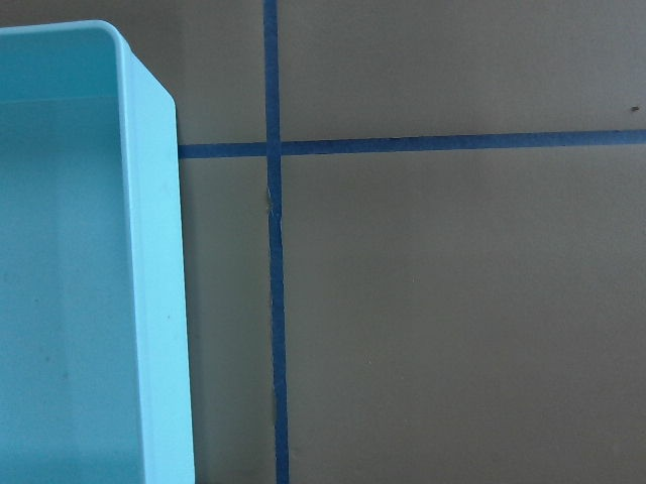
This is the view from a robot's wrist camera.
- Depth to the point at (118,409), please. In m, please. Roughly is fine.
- About 0.35 metres.
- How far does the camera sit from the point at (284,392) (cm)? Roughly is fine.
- About 36 centimetres.
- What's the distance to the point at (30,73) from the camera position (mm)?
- About 305 millimetres.
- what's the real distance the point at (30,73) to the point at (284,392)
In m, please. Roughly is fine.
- About 0.28 metres.
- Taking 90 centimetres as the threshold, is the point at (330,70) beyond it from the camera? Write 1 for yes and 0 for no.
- 0
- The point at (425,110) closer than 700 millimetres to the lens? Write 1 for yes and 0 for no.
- 1
